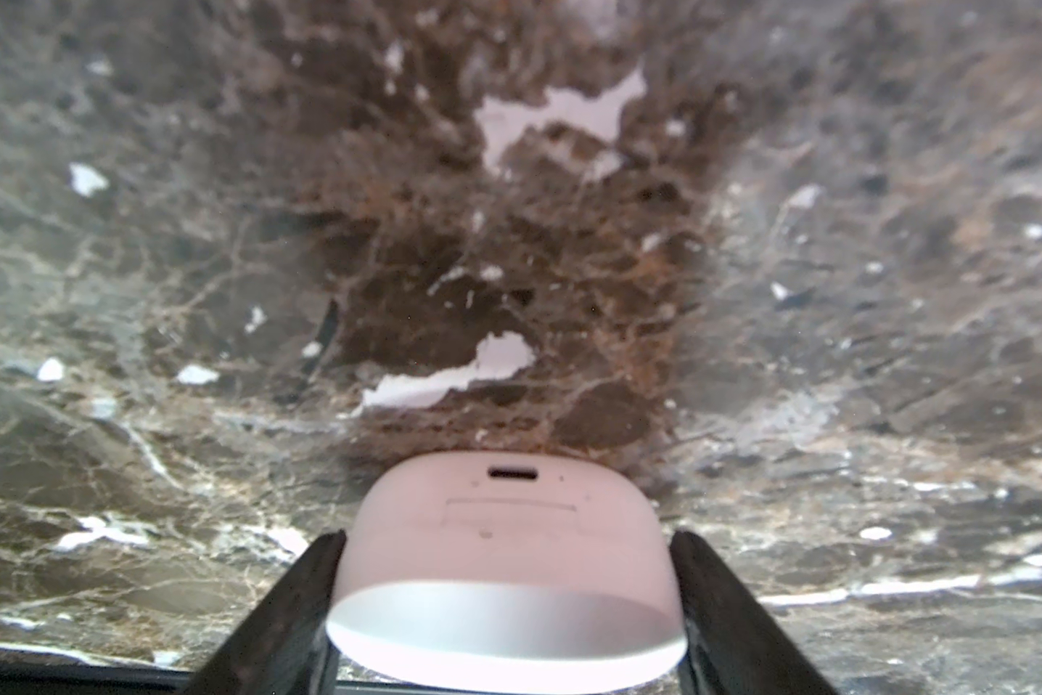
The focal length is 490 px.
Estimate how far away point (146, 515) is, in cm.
11.0
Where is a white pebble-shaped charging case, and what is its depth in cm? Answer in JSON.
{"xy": [506, 586], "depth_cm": 6.9}
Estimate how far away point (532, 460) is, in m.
0.09
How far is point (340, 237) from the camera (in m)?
0.07
